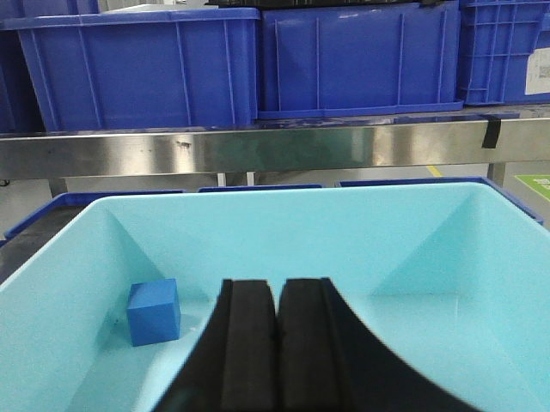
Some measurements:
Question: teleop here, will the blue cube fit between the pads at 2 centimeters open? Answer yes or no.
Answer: No.

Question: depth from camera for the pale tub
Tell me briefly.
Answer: Roughly 35.0 centimeters.

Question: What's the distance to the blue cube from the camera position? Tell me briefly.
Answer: Maybe 31.7 centimeters.

